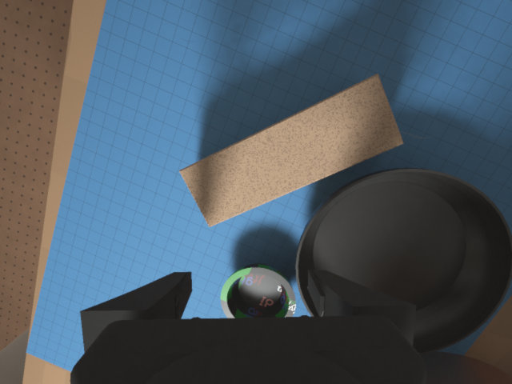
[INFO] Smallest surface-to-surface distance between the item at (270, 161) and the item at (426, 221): 11 millimeters
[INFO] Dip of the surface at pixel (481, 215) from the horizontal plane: 61 deg
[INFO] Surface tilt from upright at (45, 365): 88 deg
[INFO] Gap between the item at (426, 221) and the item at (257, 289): 5 millimeters
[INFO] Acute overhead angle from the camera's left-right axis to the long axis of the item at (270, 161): 26 deg
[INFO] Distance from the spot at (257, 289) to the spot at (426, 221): 128 millimeters
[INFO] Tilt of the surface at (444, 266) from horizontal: 0 deg
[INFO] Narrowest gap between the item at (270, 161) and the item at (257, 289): 40 millimeters
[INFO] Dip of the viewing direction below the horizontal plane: 74 deg
